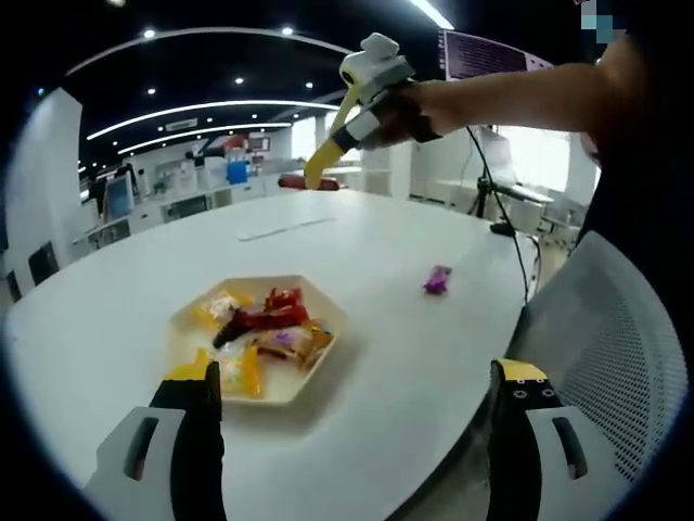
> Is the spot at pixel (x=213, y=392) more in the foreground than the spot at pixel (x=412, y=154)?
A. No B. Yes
B
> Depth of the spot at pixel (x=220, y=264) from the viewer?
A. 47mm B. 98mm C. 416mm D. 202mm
C
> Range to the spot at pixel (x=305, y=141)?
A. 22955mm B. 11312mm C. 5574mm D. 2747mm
C
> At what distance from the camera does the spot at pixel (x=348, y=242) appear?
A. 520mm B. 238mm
A
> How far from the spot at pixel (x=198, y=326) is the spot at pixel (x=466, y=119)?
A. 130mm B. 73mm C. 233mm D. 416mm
D
